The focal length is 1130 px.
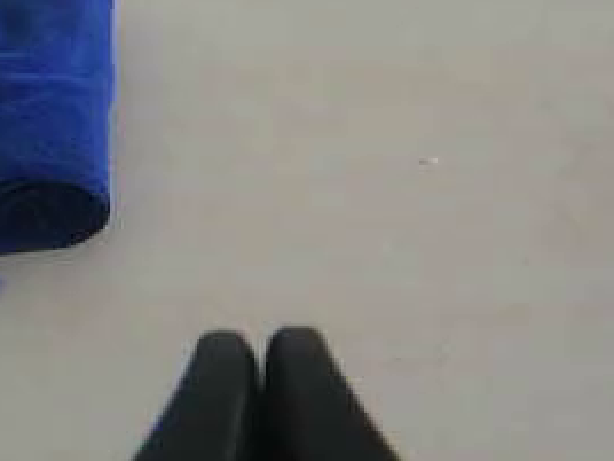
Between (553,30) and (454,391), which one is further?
(553,30)

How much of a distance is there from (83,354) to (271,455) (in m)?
0.267

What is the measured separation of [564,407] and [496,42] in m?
0.200

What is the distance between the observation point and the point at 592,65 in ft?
1.564

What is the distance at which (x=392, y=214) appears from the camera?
0.406 metres

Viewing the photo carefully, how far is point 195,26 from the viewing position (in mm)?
501

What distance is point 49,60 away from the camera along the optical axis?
41.7 centimetres

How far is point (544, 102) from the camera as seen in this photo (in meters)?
0.457

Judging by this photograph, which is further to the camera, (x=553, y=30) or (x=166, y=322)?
(x=553, y=30)

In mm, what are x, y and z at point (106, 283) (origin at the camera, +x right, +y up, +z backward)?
(-67, -18, -380)

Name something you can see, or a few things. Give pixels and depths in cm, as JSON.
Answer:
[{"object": "blue cloth", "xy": [12, 97], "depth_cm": 39.6}]

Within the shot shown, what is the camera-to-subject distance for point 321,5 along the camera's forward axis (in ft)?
1.690

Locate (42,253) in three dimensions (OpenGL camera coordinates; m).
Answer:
(-0.091, -0.008, -0.390)

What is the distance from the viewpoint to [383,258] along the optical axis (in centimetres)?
38.9

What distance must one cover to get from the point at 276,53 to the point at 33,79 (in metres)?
0.119

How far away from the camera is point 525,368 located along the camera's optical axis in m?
0.353

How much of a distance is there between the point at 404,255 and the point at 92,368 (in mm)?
111
